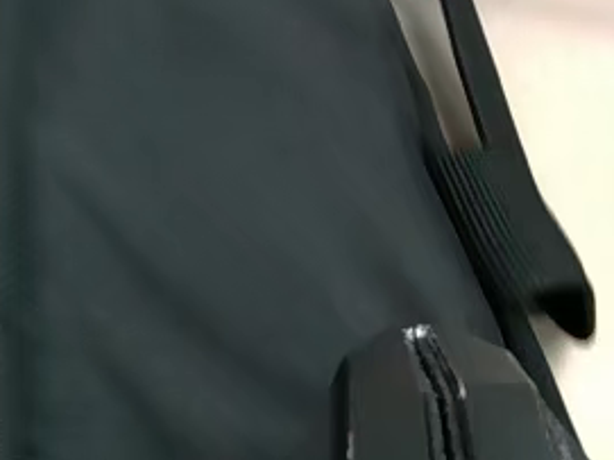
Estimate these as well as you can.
**In terms of depth, which comes first from the camera: the spot at pixel (28, 41) or the spot at pixel (390, 35)?
(1) the spot at pixel (390, 35)
(2) the spot at pixel (28, 41)**
2

**Give an estimate of the distance between the spot at pixel (28, 41) and the spot at pixel (388, 232).
(1) 6 cm
(2) 4 cm**
1

**Depth comparison between the spot at pixel (565, 322) and the spot at pixel (329, 223): which is farther?
(1) the spot at pixel (565, 322)
(2) the spot at pixel (329, 223)**
1

**Depth estimate for the spot at pixel (388, 232), please.
(1) 14 cm
(2) 29 cm**
1

**Say whether the spot at pixel (368, 39) is located less than 24 cm from the camera that shot this.
(1) No
(2) Yes**
2

**what depth is the spot at pixel (490, 302) at
(1) 46 cm
(2) 15 cm
(3) 8 cm
(4) 26 cm**
2

**In the actual world, the spot at pixel (368, 39) is how far from the spot at pixel (565, 322)?
(1) 21 cm
(2) 6 cm
(3) 3 cm
(4) 12 cm**
2

